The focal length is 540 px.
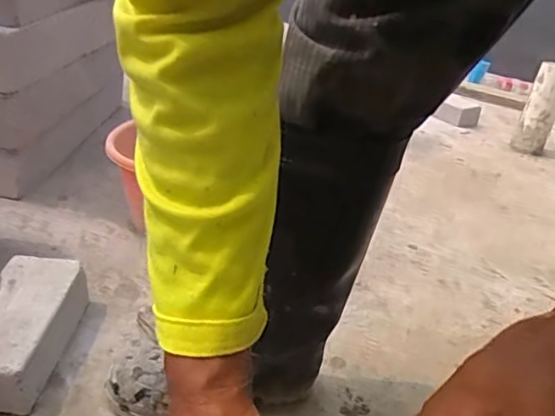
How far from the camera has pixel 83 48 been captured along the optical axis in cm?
106.4

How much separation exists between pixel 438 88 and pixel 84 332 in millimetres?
515

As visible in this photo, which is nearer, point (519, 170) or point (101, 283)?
point (101, 283)

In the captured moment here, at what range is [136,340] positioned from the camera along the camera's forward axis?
685mm

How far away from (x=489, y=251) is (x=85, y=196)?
0.807 meters

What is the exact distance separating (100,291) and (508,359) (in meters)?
0.602

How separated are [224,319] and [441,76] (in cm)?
24.9

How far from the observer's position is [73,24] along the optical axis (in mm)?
1013

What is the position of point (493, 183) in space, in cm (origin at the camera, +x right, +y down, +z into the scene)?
(57.6, -6.7, 151.7)

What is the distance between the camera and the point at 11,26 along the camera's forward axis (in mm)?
790

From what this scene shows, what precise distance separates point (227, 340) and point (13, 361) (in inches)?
14.15

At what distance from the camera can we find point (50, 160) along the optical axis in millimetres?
1022

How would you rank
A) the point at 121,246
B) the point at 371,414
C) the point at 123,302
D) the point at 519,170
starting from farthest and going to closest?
the point at 519,170 > the point at 121,246 > the point at 123,302 > the point at 371,414

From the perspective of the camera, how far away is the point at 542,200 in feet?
4.729

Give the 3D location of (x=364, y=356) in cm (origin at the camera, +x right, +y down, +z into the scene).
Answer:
(11.6, 20.1, 75.2)

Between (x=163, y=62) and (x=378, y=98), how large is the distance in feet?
0.643

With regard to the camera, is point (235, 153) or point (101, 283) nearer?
point (235, 153)

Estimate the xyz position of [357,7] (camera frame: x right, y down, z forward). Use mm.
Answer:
(54, -137, 372)

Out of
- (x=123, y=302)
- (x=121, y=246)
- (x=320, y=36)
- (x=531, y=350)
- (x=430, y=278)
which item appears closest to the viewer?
(x=531, y=350)

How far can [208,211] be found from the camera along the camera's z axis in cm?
28.3

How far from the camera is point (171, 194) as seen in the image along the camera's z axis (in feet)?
0.937

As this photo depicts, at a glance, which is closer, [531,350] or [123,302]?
[531,350]

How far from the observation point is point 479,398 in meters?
0.265
